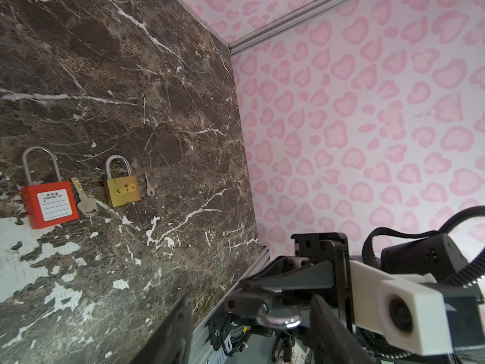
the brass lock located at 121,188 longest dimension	74 mm.
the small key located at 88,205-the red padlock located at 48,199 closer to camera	The red padlock.
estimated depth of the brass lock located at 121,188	318 mm.
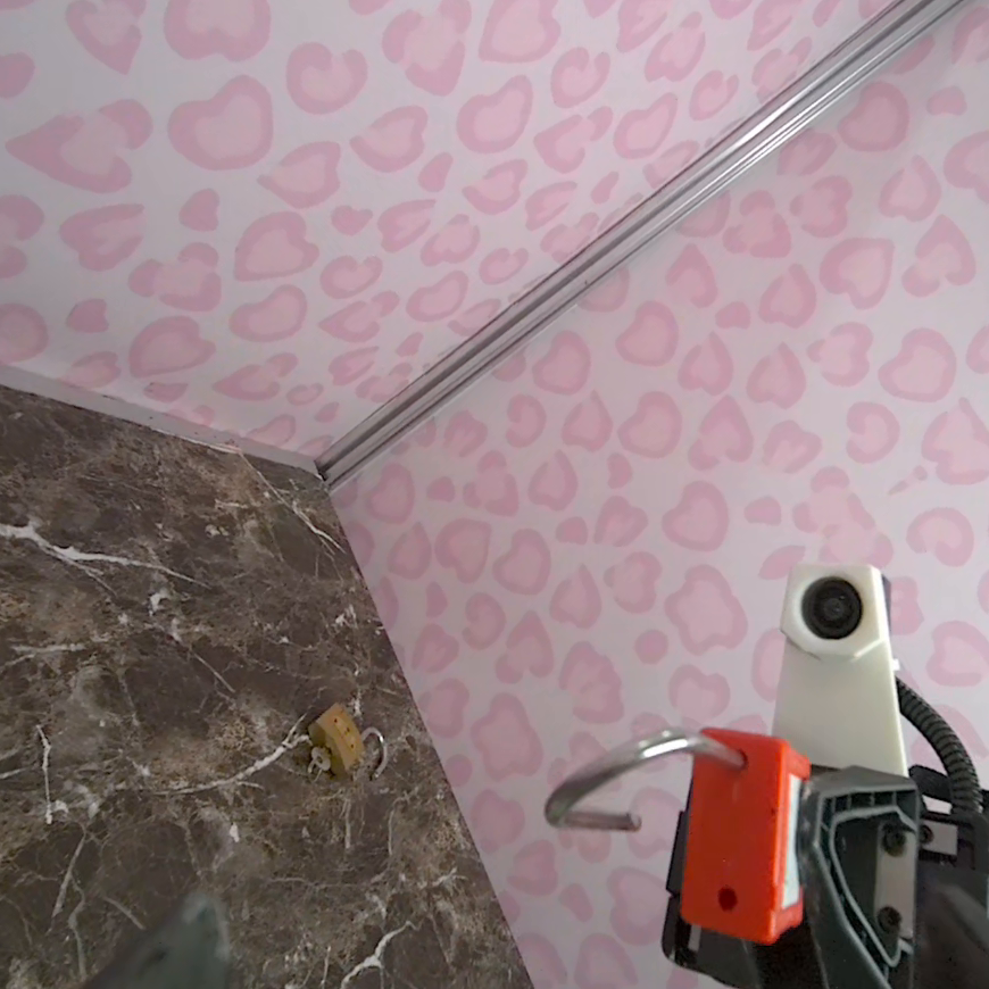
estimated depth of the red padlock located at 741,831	168 mm.
